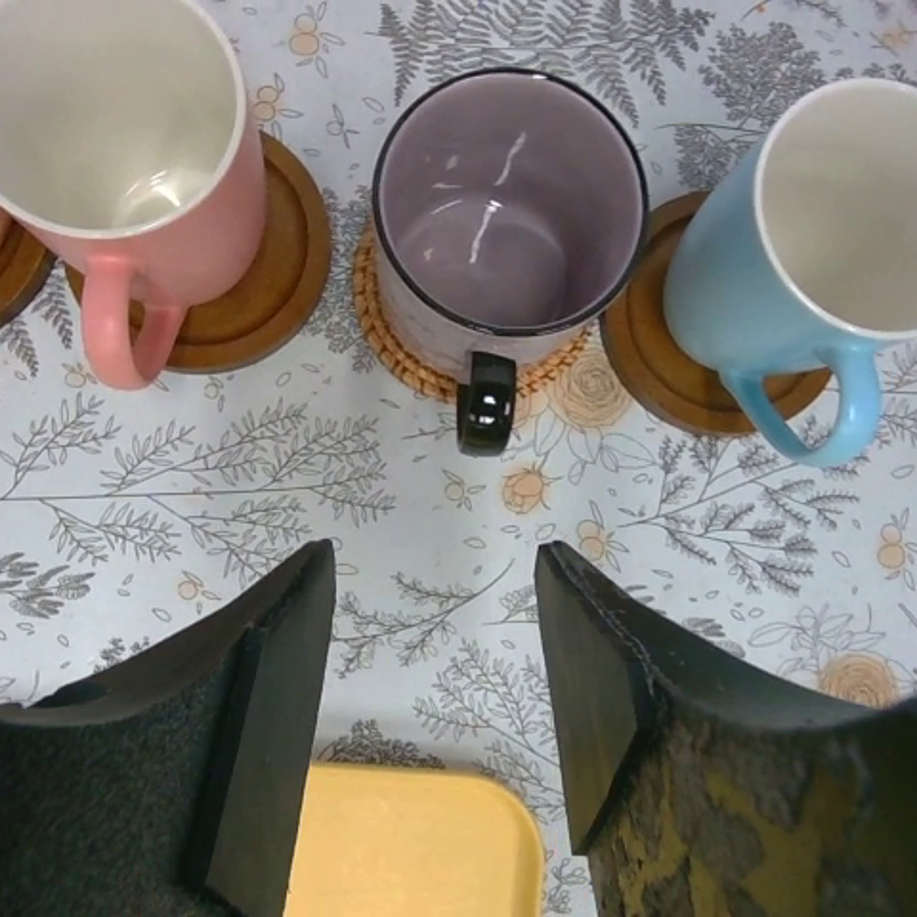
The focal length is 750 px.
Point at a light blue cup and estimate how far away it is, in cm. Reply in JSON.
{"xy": [854, 234], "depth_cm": 27.6}
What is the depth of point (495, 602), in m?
0.316
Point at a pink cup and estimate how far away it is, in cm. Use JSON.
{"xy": [98, 113], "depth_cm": 25.8}
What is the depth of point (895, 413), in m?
0.340
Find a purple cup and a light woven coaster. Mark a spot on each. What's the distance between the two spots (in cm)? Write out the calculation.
Purple cup: pixel (511, 190), depth: about 30.1 cm
Light woven coaster: pixel (400, 362), depth: about 31.6 cm
Gap in the image plane: about 8.1 cm
Depth gap = 31.6 - 30.1 = 1.5 cm
Straight-line distance = sqrt(gap in the image plane^2 + depth gap^2) = sqrt(8.1^2 + 1.5^2) = 8.2 cm
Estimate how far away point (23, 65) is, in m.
0.222
